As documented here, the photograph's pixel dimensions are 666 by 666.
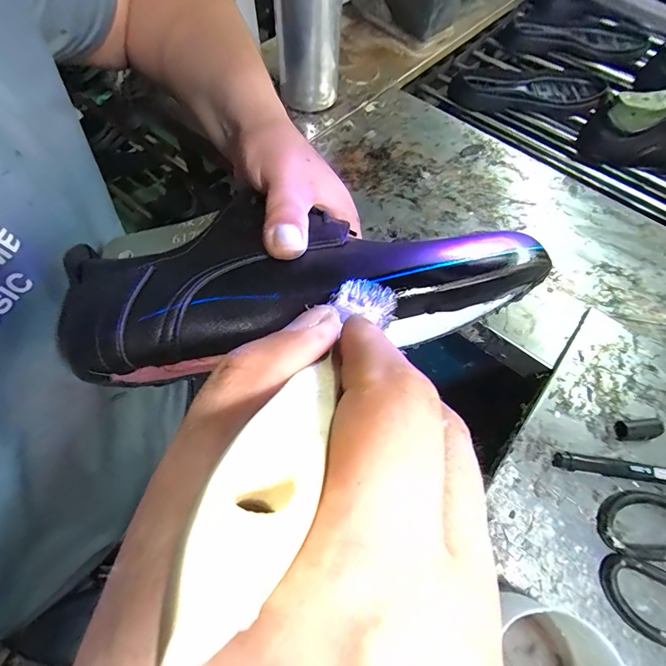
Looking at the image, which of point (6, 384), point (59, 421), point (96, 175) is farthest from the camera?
point (96, 175)

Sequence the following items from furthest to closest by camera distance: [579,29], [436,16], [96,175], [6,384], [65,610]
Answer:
[579,29], [436,16], [65,610], [96,175], [6,384]

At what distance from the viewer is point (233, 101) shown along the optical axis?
0.806 feet

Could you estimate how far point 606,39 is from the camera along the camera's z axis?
74.3 centimetres

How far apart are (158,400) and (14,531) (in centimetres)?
13.0

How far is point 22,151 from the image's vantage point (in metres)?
0.222

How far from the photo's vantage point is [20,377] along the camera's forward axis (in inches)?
8.86

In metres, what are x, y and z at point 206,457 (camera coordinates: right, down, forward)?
(-0.028, 0.028, 0.082)

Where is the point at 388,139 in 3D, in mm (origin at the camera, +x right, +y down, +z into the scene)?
(82, -285, 545)

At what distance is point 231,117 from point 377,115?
41.4cm

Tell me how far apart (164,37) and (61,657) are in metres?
0.570

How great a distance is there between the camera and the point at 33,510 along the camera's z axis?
9.50 inches

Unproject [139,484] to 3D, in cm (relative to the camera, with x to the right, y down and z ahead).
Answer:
(-17.0, 13.3, 32.3)

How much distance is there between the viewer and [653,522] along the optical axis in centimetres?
31.2

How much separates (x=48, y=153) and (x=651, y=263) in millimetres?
616

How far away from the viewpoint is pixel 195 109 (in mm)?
285

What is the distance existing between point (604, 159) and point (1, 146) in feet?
2.768

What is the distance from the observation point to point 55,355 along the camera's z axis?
24.3 centimetres

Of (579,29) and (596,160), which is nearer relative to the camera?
(596,160)

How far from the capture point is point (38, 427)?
240mm

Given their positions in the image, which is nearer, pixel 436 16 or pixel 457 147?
pixel 457 147

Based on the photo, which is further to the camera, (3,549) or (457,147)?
(457,147)

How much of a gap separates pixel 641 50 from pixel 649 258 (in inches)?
21.34
